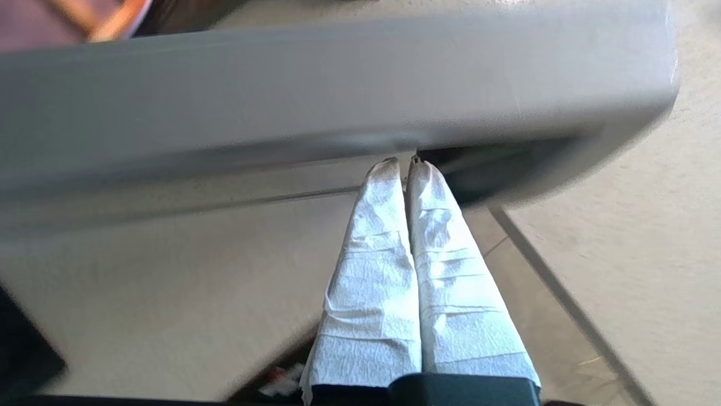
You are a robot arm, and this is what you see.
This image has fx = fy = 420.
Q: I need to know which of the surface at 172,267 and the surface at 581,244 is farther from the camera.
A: surface at 581,244
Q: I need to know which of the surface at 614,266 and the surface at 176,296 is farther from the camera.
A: surface at 614,266
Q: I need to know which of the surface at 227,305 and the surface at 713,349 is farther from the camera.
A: surface at 713,349
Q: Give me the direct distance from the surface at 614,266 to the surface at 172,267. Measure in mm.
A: 432
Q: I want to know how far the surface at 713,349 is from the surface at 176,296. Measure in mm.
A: 544
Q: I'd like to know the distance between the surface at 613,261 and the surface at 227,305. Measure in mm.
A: 385
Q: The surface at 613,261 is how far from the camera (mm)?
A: 428
